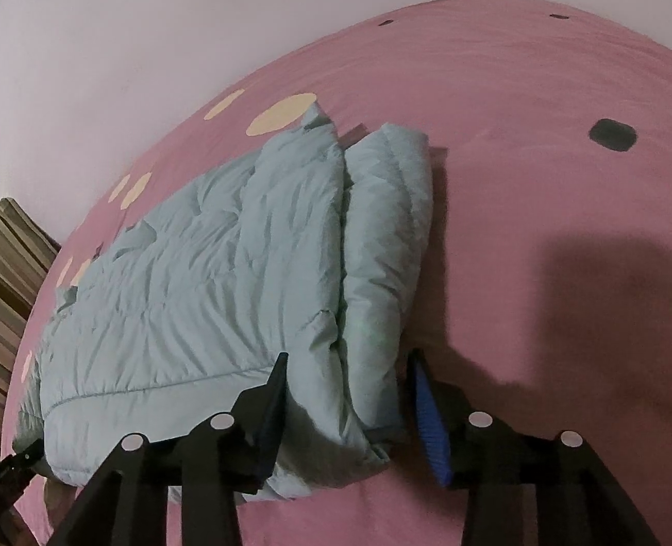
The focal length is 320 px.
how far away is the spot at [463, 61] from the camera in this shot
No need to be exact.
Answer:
26cm from the camera.
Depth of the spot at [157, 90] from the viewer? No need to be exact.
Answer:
The camera is 65cm from the spot at [157, 90].
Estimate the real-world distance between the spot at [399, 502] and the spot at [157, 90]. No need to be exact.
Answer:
About 95cm, straight-line.
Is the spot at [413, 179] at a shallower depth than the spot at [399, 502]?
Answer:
Nope.
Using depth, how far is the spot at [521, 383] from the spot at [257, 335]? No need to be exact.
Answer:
I'd say 11cm.
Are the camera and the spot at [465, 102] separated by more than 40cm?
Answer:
Nope.
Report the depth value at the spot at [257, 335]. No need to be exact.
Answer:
About 14cm.
